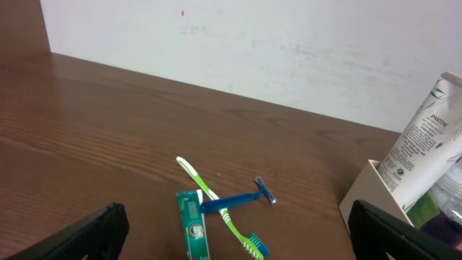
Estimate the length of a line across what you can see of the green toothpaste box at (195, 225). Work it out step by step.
Physical size ≈ 2.3 cm
Edges: (183, 227), (204, 224)
Apparent size = √((204 - 183)² + (227 - 224)²) = 21 px
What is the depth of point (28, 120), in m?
0.377
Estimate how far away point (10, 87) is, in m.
0.447
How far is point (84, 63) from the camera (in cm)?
61.1
